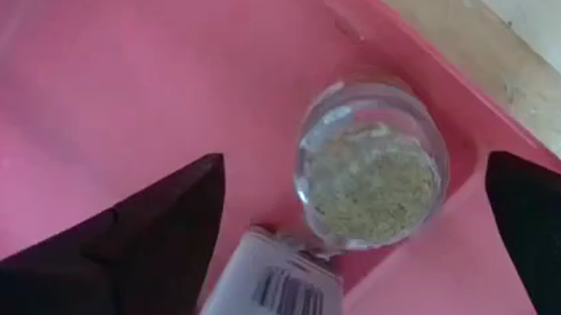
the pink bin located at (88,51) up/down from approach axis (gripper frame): Up by 16 mm.
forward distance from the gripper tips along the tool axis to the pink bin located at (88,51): 59 mm.
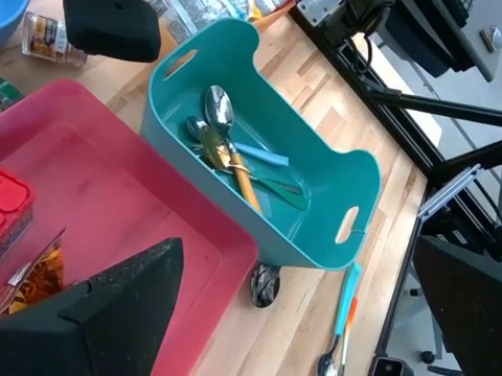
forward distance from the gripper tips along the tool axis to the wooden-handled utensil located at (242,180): 315 mm.
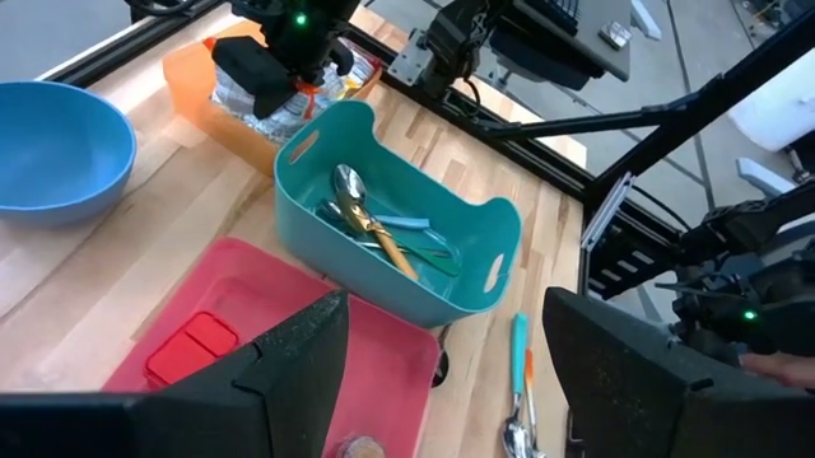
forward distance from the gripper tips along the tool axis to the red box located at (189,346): 178 mm.
